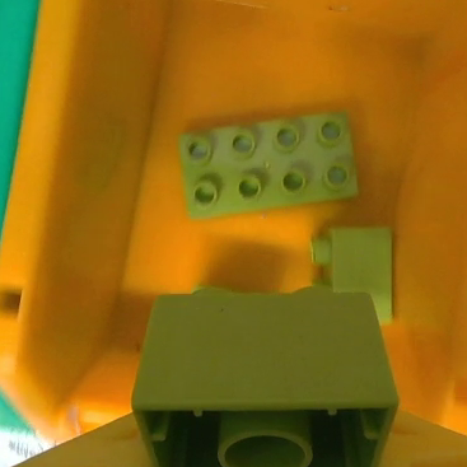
**Question:** Which of the green brick located at 265,396 and the orange bin is at the greater distance from the camera?
**Answer:** orange bin

**Question:** From this vantage point, how far off is the light green lego located at 281,162 in inches? Leave out the unit.
**Answer:** 7.1

**Question:** To pick up the light green lego located at 281,162, how wide is it across in inches? Leave out the unit.
**Answer:** 1.2

**Question:** how long is the light green lego located at 281,162 actually, not in the image
Use inches. Leave out the unit.
**Answer:** 2.4

